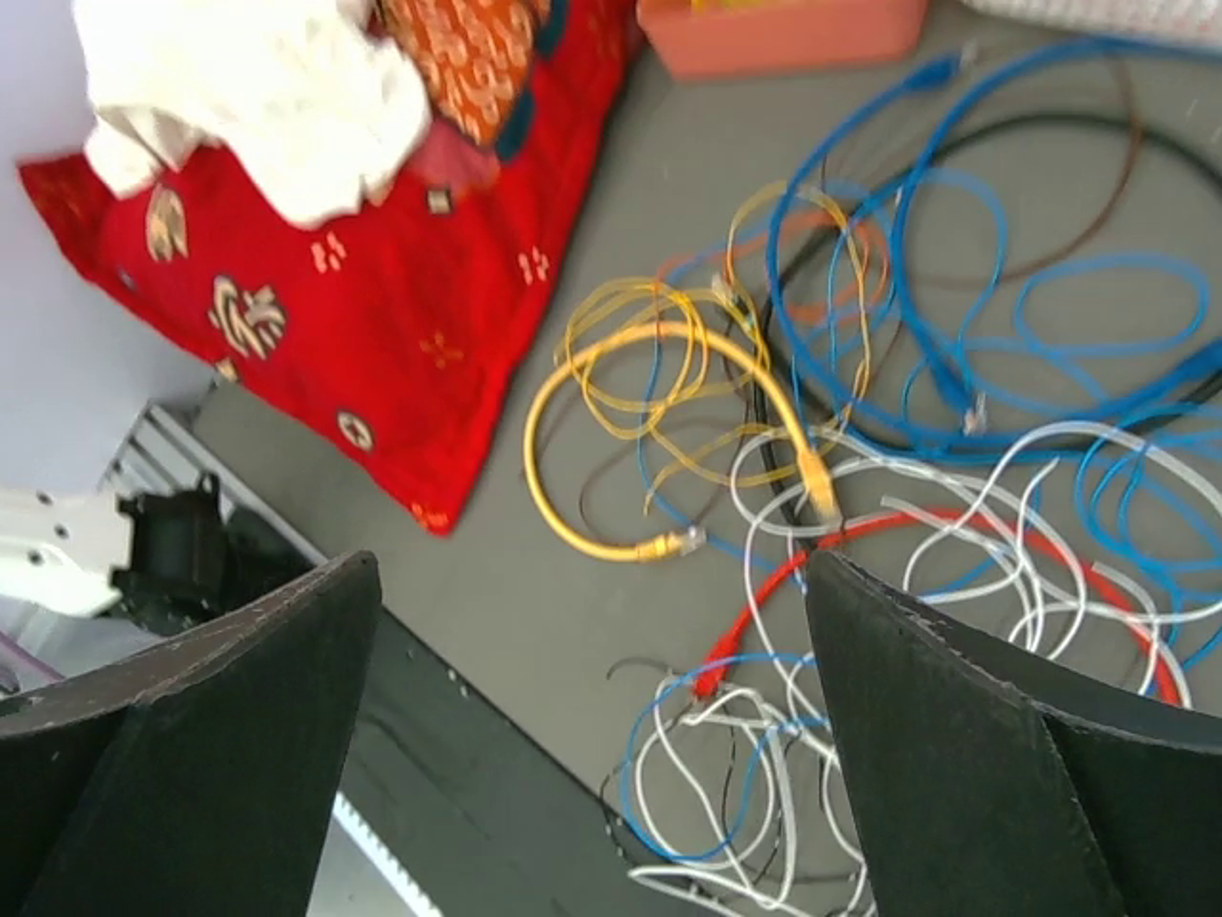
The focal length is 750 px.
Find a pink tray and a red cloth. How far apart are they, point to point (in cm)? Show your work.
Pink tray: pixel (766, 37), depth ≈ 49.4 cm
Red cloth: pixel (384, 323), depth ≈ 51.6 cm
Difference in the image plane ≈ 32.0 cm
Depth difference = 51.6 - 49.4 = 2.2 cm
Distance = sqrt(difference in the image plane^2 + depth difference^2) = sqrt(32.0^2 + 2.2^2) = 32.1 cm
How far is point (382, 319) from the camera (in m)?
0.515
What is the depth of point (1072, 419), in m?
0.374
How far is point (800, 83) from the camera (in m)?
0.512
